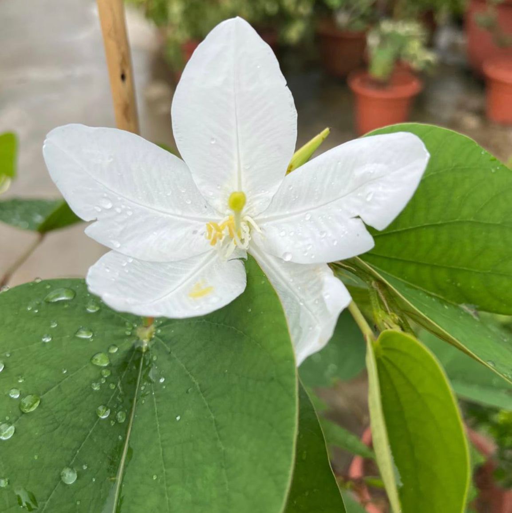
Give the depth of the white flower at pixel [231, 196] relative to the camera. 17.6 centimeters
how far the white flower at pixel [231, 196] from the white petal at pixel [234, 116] 1.8 centimeters
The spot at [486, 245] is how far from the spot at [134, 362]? 9.0 centimeters
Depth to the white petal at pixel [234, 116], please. 17.4 centimeters
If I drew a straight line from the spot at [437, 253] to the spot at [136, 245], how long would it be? 7.3 centimeters
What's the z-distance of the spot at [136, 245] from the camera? 17.5 centimeters
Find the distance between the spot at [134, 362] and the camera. 18.1 centimeters
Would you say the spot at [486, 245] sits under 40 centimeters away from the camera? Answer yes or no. yes
